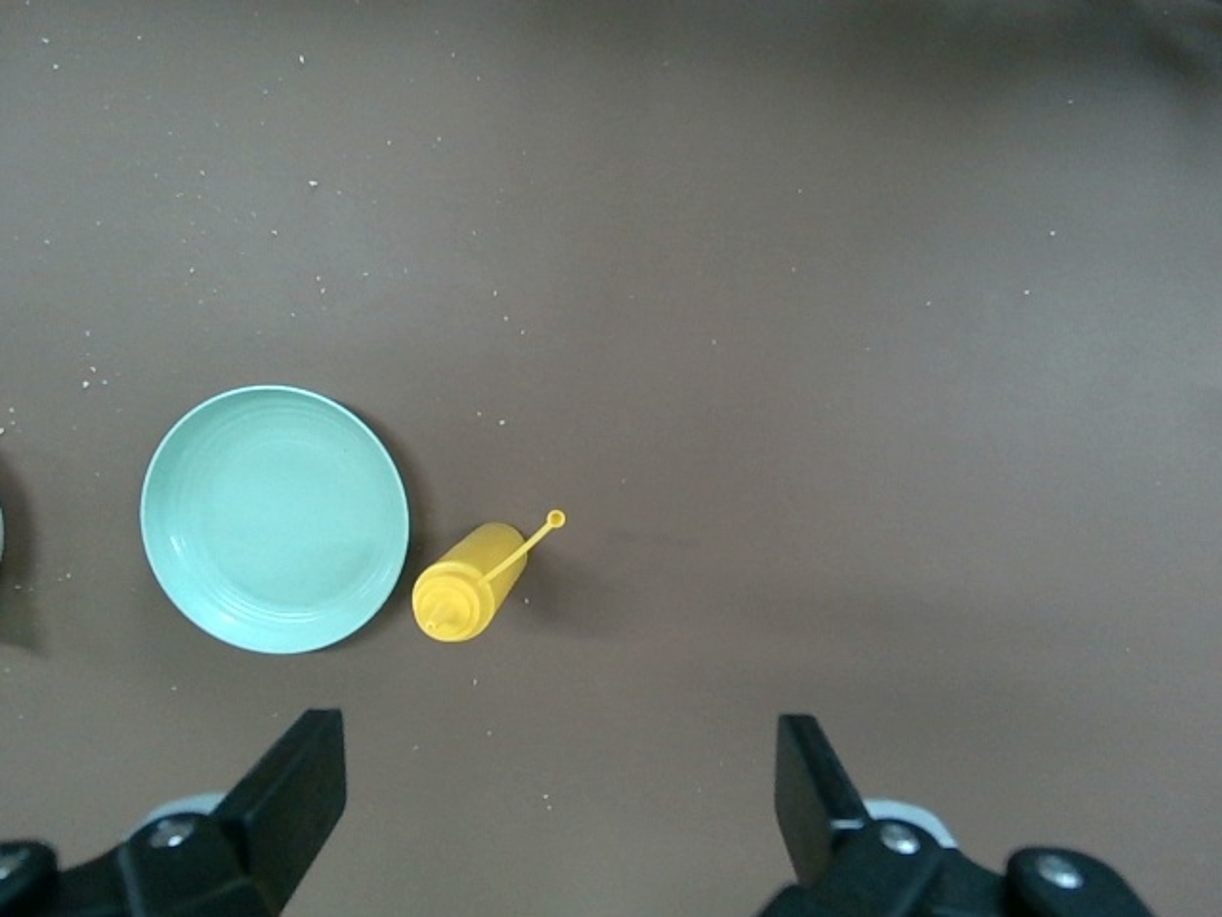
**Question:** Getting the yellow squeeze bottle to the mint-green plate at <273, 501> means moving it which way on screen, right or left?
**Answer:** Left

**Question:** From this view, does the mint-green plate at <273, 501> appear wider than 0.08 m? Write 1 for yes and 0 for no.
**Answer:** 1

